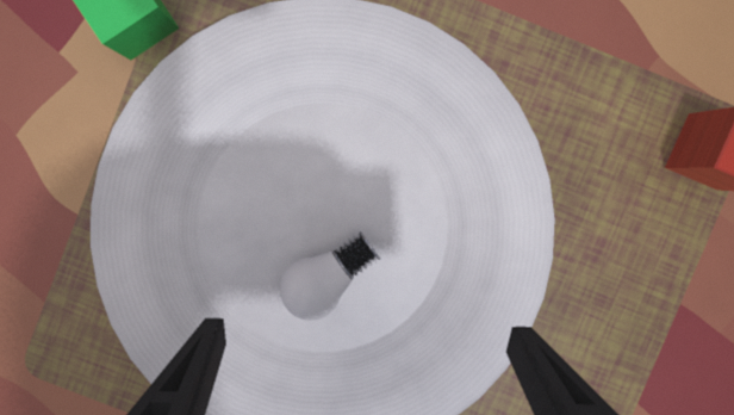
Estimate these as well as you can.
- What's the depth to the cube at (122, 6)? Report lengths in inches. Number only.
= 7.1
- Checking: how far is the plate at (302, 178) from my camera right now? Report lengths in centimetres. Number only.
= 22.2
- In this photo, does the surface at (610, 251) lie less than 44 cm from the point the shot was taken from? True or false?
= true
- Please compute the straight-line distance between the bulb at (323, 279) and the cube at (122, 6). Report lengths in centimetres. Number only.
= 15.1
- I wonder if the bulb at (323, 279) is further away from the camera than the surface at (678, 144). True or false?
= false
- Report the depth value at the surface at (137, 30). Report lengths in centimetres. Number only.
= 19.0
